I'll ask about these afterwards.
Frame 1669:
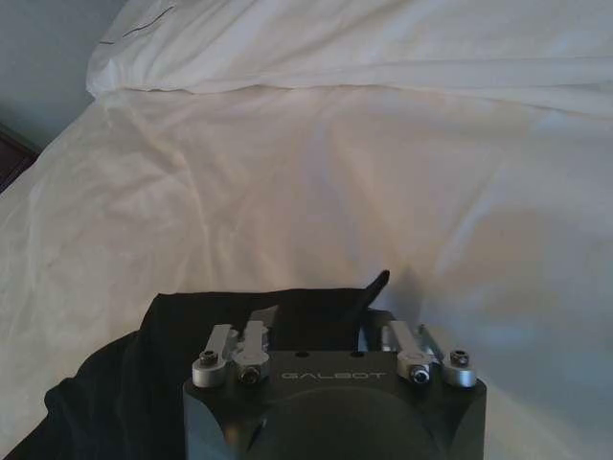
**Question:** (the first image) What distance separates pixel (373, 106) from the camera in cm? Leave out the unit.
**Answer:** 30.7

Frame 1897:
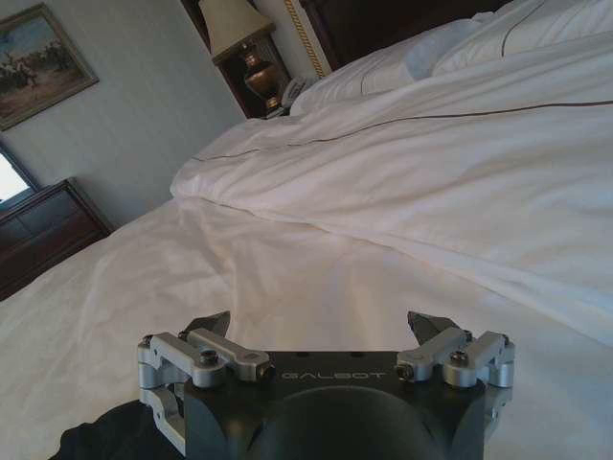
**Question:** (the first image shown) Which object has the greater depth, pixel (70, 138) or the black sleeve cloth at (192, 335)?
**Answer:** pixel (70, 138)

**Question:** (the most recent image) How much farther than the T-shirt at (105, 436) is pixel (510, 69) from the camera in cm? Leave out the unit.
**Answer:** 8.4

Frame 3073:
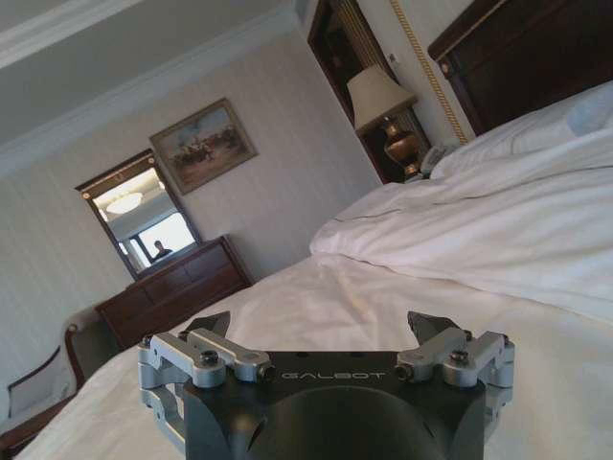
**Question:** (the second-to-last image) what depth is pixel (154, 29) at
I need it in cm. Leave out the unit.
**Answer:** 311.2

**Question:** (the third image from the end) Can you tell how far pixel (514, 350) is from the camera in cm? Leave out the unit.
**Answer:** 16.6

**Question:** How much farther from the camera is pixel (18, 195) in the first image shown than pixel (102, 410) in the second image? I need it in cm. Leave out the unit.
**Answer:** 56.1

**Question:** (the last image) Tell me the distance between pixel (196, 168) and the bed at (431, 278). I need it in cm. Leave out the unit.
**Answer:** 316.0

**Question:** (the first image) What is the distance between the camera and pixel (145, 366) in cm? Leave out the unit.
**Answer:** 27.4

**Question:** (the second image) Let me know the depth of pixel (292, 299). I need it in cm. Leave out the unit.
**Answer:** 43.6

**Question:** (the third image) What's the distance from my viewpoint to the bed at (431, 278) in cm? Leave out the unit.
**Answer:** 63.0

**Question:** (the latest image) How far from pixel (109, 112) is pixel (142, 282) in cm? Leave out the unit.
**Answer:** 159.3

